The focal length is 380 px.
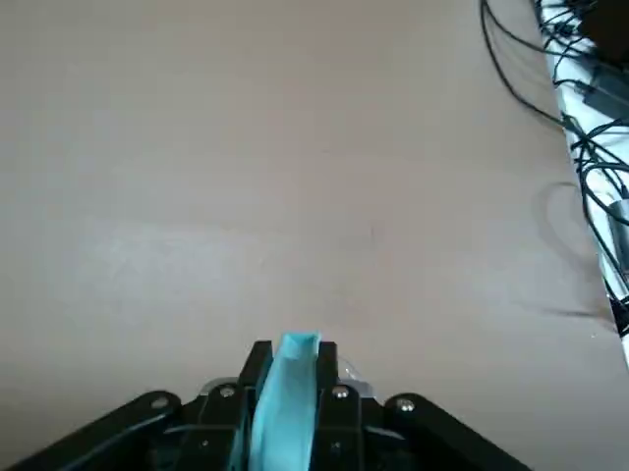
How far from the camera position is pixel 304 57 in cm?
54.6

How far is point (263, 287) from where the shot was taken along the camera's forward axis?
41.2cm

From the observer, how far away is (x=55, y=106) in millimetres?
462

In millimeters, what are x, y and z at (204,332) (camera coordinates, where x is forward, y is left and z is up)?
(386, 113, -93)

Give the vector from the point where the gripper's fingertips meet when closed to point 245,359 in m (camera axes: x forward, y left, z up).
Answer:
(0.226, 0.063, -0.069)

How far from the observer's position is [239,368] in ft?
1.239

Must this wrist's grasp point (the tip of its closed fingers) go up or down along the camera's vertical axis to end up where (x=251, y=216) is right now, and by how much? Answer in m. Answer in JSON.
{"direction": "up", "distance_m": 0.079}

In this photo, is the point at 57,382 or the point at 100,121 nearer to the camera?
the point at 57,382

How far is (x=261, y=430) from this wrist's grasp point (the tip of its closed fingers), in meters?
0.046

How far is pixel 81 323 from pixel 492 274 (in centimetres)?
45.4

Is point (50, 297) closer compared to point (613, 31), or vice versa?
point (50, 297)

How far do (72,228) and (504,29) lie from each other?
70.4 cm

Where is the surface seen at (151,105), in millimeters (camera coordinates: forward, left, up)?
(481, 209, 172)

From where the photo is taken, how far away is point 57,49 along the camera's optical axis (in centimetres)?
49.5

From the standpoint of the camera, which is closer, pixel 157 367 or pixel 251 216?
pixel 157 367

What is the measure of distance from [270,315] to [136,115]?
303 mm

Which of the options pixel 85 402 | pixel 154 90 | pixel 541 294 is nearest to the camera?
pixel 85 402

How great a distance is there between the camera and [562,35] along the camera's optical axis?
64.1cm

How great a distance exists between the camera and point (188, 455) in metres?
0.077

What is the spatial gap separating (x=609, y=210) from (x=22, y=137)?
0.699 m

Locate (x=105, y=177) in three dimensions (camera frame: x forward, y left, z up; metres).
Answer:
(0.436, 0.242, 0.074)

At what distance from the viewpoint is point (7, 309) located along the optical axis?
0.370 meters

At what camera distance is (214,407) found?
10.3 cm

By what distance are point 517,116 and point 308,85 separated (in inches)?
12.27

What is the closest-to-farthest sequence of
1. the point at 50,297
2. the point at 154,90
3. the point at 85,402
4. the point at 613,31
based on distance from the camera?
the point at 85,402 < the point at 50,297 < the point at 154,90 < the point at 613,31

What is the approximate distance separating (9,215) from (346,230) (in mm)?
367

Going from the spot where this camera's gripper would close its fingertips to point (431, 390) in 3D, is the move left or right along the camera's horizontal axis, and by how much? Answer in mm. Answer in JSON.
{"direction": "right", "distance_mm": 129}
